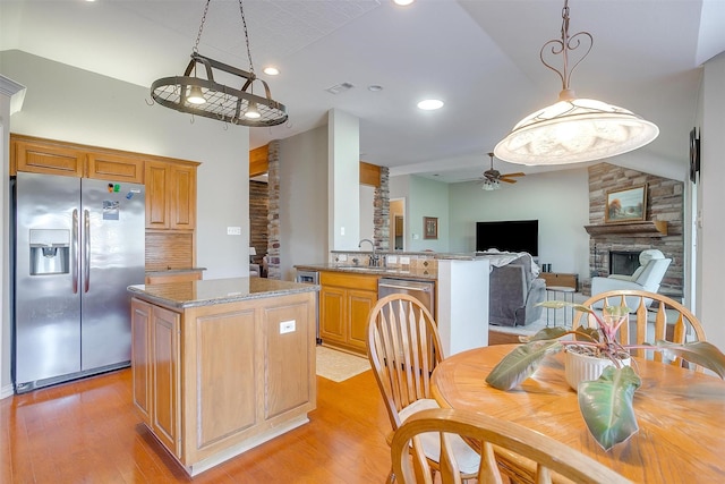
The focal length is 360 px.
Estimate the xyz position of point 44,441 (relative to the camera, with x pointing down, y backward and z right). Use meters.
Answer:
(1.18, -2.11, -1.88)

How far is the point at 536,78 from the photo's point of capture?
3.43 metres

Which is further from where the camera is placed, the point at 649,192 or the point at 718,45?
the point at 649,192

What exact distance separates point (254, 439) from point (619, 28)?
3.32 meters

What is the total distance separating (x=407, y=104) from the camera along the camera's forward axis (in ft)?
14.2

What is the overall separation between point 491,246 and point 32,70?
9.09 metres

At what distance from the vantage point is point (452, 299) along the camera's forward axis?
2.98 m

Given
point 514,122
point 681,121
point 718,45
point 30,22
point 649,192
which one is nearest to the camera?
point 718,45

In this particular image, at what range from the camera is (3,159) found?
2.60 meters

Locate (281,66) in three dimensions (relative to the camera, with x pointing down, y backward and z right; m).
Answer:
(-1.66, -3.38, -0.77)

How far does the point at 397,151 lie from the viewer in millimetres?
6559

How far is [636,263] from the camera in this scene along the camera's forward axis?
6.90 metres

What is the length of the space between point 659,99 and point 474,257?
2.13m

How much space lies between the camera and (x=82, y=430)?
2.24 metres

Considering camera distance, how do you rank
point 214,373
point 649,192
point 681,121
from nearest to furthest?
point 214,373, point 681,121, point 649,192

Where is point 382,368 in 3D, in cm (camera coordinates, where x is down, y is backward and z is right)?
(48, -136, 8)

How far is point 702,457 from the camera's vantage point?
77 cm

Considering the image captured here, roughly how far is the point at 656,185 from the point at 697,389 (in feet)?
21.8

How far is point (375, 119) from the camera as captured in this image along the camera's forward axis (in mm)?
4863

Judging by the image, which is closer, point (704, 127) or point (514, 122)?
point (704, 127)

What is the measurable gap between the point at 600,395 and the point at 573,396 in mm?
349

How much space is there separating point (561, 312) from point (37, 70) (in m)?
6.92
